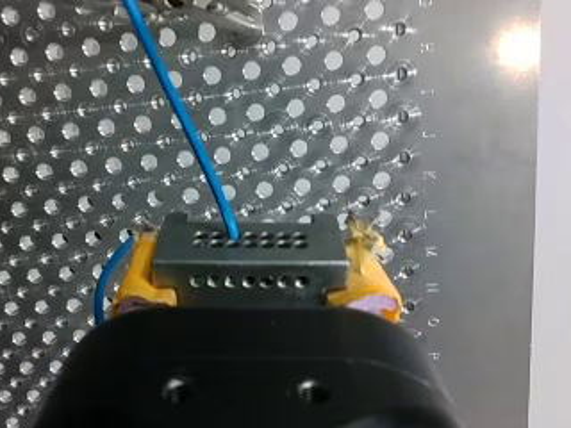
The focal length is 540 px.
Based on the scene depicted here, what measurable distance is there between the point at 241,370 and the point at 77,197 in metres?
0.270

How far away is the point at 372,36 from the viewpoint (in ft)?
0.934

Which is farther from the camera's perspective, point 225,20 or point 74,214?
point 74,214

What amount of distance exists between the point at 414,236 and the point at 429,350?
7.2 cm

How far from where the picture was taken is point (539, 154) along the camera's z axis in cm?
30.7

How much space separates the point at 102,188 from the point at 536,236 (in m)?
0.249

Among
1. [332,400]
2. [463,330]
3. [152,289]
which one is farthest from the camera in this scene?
[463,330]

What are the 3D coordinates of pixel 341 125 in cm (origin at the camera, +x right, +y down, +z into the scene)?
(3.0, -4.8, 29.7)

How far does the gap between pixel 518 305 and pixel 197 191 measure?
19.5cm

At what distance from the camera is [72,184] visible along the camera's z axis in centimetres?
31.8

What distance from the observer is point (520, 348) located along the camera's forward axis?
1.049 ft

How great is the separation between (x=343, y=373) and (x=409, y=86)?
9.27 inches

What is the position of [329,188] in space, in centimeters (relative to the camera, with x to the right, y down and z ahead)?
(2.5, -1.5, 30.5)

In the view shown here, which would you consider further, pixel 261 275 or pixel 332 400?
pixel 261 275

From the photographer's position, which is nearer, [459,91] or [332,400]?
[332,400]

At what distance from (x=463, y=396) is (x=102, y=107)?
0.896 ft

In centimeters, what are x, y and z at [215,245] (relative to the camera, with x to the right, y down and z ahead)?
(-1.7, 0.8, 13.0)

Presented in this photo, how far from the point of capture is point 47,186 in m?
0.317

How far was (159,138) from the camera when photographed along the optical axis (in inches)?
12.06

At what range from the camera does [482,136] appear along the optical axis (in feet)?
0.960

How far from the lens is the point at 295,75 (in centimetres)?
29.3

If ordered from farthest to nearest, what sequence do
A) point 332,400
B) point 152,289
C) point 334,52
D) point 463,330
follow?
point 463,330 → point 334,52 → point 152,289 → point 332,400

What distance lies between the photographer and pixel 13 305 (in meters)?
0.341
